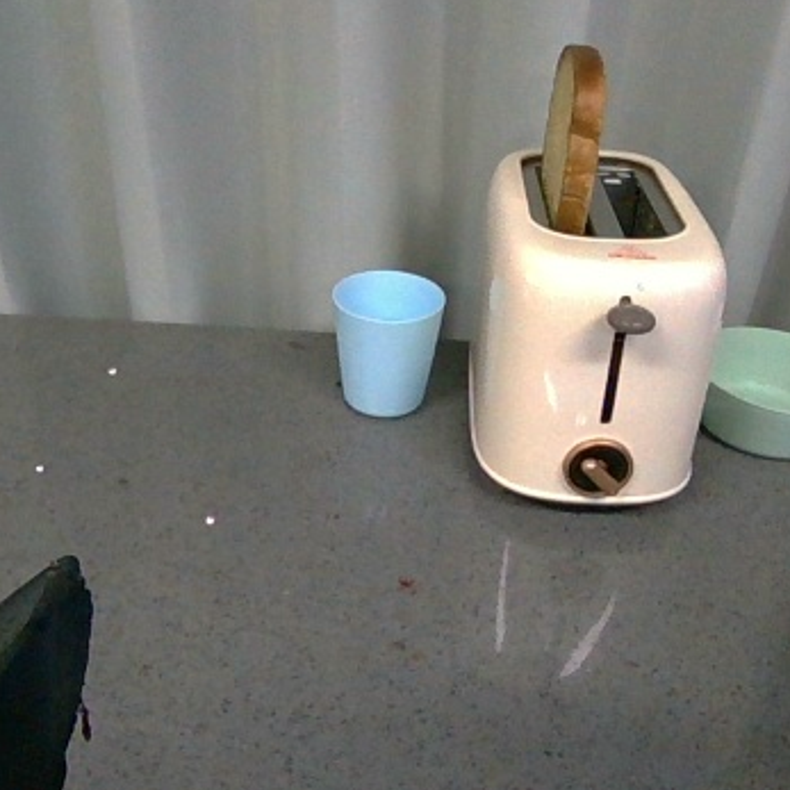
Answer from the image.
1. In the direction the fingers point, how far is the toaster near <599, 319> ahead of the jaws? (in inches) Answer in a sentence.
Ignoring sideways offset, the toaster near <599, 319> is ahead of the fingertips along the approach axis by 14 inches.
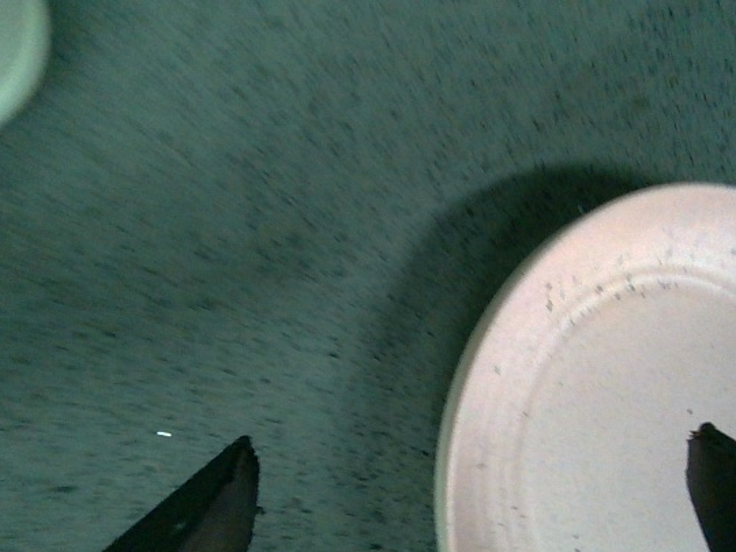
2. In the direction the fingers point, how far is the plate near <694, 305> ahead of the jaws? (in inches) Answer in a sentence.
Ignoring sideways offset, the plate near <694, 305> is ahead of the fingertips along the approach axis by 5 inches.
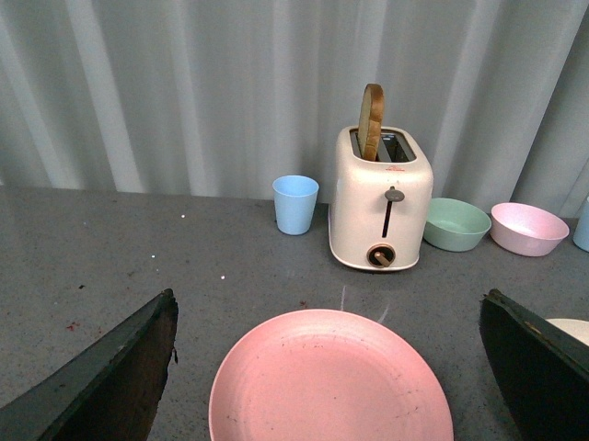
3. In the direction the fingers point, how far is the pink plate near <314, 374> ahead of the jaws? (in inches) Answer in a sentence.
Ignoring sideways offset, the pink plate near <314, 374> is ahead of the fingertips along the approach axis by 7 inches.
